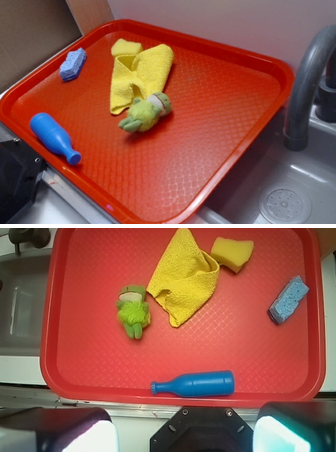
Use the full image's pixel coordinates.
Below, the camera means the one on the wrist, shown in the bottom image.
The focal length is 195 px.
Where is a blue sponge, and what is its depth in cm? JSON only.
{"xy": [287, 299], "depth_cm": 26.4}
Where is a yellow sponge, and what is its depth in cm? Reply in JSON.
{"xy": [232, 253], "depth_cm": 27.1}
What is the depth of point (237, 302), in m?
0.282
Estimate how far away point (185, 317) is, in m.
0.278
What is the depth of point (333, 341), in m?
0.277
